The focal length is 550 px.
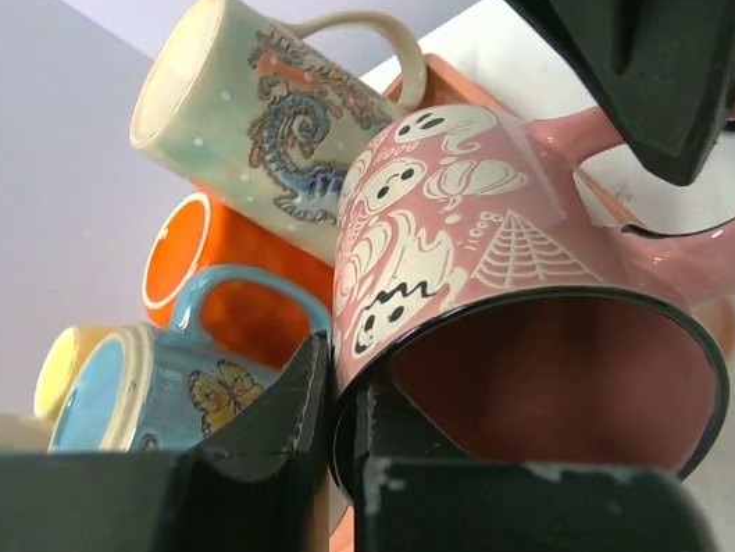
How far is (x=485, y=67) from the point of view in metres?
0.331

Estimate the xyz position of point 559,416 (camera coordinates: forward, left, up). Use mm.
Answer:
(147, -52, -38)

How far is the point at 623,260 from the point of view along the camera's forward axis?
0.110 m

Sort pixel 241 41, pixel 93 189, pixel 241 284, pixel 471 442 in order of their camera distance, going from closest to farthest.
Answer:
pixel 471 442, pixel 241 41, pixel 241 284, pixel 93 189

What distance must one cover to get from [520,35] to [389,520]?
13.30 inches

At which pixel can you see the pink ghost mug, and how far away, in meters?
[481, 230], 0.114 meters

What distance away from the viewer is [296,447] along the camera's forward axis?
0.254 feet

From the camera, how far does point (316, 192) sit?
9.28 inches

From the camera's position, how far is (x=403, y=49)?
0.296 m

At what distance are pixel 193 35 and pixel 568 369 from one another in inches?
7.32

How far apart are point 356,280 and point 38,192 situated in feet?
1.346

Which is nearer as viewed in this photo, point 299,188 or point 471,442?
point 471,442

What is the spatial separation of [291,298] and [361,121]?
0.092 metres

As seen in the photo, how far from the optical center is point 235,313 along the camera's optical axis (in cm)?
25.8

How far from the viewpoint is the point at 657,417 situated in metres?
0.129

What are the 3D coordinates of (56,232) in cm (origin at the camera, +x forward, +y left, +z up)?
(44.2, 25.3, 3.5)

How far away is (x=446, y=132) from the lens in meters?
0.157

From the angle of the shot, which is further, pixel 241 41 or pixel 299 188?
pixel 299 188
